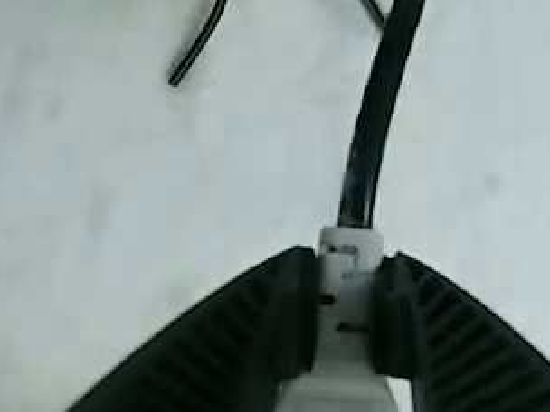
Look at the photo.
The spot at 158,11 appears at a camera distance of 25.9 cm.
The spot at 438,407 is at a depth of 9.7 cm.
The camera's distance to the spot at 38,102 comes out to 26.2 cm.
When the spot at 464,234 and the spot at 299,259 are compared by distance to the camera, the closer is the spot at 299,259.
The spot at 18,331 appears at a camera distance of 27.4 cm.
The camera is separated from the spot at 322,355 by 13.0 cm.
